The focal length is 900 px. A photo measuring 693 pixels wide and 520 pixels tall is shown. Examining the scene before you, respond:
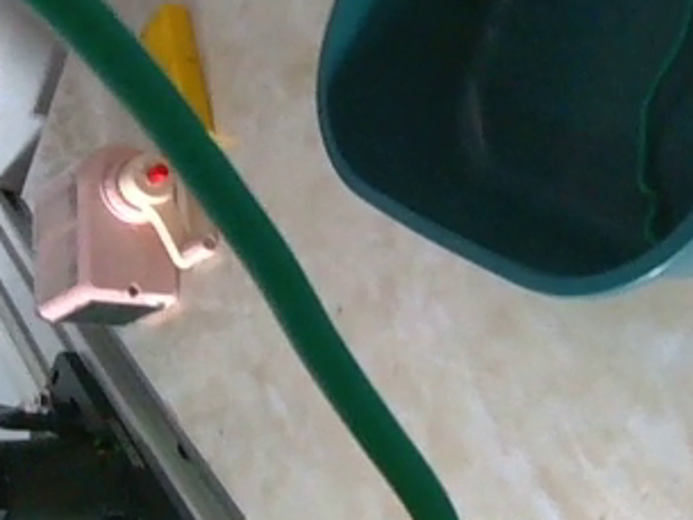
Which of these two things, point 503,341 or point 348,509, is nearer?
point 503,341

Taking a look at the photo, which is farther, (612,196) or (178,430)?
(178,430)

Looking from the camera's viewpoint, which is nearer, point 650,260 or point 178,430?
point 650,260

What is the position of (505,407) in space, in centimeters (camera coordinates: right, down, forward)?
(5.6, 5.2, 31.2)

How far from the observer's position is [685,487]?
257mm

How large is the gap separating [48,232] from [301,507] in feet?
0.67

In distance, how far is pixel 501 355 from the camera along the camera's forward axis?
31.6cm

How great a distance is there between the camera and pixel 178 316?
1.599 feet

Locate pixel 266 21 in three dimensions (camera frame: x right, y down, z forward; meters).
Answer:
(-0.040, -0.121, 0.456)

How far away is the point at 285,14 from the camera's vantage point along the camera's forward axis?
0.44m

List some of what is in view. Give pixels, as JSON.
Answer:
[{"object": "green cable", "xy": [237, 246]}]

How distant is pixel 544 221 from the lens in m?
0.29

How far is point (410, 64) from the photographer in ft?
1.05

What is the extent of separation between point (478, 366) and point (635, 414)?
0.07 m

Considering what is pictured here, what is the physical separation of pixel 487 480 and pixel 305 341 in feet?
0.88

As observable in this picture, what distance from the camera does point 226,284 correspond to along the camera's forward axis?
0.46 meters

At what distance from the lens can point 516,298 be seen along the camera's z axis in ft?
1.03

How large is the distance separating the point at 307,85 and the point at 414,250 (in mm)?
113
